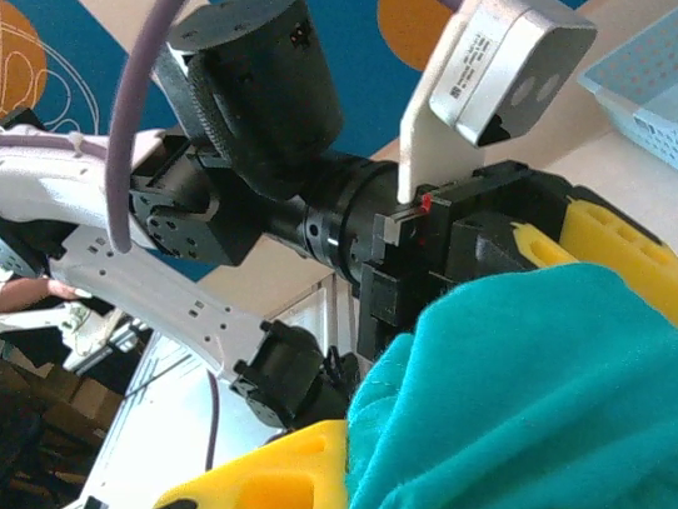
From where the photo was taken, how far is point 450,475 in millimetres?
63

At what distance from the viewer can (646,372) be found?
78 mm

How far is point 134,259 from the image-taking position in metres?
0.45

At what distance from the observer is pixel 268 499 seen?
0.235ft

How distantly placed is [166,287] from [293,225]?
258mm

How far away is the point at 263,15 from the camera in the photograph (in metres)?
0.18

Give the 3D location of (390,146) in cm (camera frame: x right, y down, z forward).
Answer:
(7.3, -15.1, 69.4)

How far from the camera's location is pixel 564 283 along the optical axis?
9.0cm

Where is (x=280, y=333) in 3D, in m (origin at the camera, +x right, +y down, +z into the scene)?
(-0.056, 0.076, 0.472)

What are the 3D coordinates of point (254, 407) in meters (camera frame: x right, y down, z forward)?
(-0.080, 0.145, 0.464)

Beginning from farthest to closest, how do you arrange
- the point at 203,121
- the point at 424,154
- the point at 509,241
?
the point at 203,121, the point at 424,154, the point at 509,241

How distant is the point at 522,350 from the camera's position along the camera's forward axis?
7.8cm

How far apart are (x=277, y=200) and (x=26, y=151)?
228mm

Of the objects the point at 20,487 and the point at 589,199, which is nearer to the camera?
the point at 589,199

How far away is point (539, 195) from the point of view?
192 millimetres

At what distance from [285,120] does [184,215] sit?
8.9 centimetres

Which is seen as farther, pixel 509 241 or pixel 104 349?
pixel 104 349

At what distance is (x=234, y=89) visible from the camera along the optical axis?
7.43 inches

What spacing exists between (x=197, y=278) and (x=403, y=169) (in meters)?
0.67

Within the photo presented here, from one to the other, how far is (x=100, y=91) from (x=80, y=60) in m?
0.04

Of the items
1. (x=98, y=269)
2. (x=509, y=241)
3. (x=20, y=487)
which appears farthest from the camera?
(x=20, y=487)

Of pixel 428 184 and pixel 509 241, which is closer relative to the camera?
pixel 509 241

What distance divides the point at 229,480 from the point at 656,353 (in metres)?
0.07
